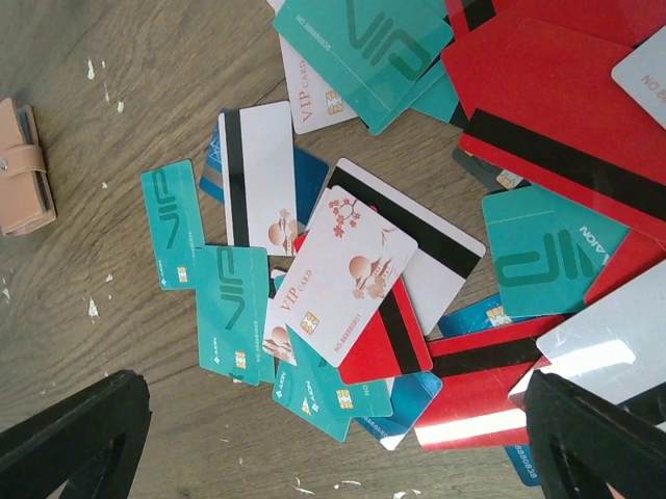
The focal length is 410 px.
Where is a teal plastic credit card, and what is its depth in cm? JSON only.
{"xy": [546, 274], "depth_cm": 16.7}
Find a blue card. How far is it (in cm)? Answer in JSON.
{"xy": [414, 390], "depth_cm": 20.5}
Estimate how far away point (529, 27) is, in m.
0.156
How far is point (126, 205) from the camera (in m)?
0.307
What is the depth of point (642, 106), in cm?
14.1
